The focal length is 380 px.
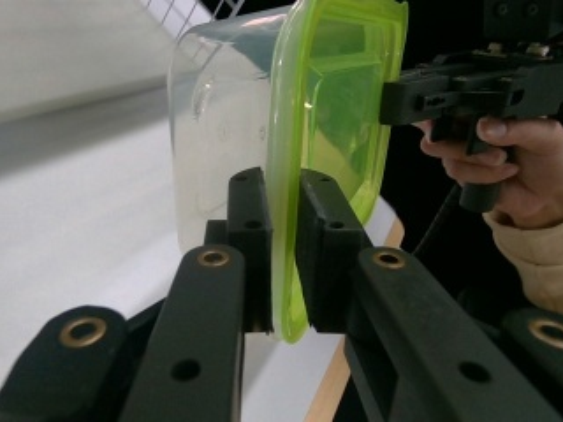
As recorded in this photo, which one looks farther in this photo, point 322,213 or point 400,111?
point 400,111

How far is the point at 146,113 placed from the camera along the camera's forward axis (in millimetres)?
348

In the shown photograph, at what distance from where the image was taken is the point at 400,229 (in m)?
0.55

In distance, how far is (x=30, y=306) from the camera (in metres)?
0.20

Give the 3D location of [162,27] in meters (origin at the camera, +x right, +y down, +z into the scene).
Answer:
(-0.135, -0.209, 0.423)

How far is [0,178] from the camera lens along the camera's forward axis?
9.05 inches

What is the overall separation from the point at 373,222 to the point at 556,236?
20.7cm

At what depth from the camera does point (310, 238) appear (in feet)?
0.30

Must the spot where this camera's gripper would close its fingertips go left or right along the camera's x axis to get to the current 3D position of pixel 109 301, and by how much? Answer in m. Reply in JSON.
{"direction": "left", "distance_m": 0.105}

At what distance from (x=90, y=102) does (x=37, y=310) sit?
18.5 cm

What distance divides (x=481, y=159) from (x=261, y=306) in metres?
0.24

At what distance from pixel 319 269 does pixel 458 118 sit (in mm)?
224

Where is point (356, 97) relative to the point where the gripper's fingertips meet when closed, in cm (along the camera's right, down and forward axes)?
(4.2, -5.4, 9.3)

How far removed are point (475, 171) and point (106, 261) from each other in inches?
10.45

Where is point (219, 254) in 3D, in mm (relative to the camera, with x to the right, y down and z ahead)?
(-13, 9, 76)

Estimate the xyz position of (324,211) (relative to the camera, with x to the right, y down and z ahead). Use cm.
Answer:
(1.0, 0.0, 8.9)

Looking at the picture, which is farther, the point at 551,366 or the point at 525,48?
the point at 525,48

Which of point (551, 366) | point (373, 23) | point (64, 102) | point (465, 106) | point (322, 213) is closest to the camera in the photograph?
point (551, 366)

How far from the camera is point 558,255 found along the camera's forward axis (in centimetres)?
32.4

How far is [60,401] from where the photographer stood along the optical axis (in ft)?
0.15

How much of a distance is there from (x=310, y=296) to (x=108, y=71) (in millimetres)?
323

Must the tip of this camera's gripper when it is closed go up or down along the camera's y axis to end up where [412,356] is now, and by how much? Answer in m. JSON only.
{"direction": "down", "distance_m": 0.025}

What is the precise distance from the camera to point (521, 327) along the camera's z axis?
6.3cm

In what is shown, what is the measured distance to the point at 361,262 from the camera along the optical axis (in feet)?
0.25

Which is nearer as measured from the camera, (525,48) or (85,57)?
(525,48)

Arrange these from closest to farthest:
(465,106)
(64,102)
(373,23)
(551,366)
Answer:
(551,366) → (373,23) → (465,106) → (64,102)

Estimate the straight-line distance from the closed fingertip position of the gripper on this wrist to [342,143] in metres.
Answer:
0.11
